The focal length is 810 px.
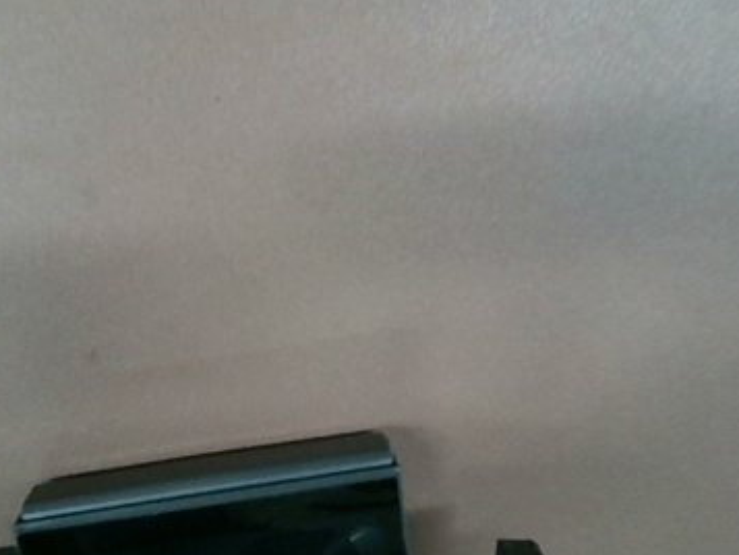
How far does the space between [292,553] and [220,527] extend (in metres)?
0.015

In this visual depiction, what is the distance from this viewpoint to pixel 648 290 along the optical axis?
169 millimetres

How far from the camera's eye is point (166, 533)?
0.147m

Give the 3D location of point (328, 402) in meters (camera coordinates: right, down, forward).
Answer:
(-0.009, 0.025, 0.163)

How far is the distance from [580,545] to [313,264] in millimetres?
83

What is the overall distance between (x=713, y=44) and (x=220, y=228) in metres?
0.105

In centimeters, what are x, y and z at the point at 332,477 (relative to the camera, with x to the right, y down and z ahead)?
(-0.7, 3.7, 15.0)

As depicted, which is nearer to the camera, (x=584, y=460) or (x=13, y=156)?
(x=13, y=156)

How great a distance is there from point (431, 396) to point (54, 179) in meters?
0.086

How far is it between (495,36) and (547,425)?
0.080 metres

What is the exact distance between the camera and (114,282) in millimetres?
153

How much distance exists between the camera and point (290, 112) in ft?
0.504

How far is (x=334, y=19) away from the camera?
15.2cm

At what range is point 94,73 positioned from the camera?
0.147 metres

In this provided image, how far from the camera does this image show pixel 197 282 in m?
0.155

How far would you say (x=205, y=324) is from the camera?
0.157 m

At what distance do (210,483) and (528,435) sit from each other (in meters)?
0.066

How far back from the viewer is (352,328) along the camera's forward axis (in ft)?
0.530

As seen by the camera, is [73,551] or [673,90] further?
[673,90]

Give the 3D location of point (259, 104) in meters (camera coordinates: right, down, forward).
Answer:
(-0.021, -0.033, 0.152)

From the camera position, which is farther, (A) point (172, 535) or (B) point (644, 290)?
(B) point (644, 290)
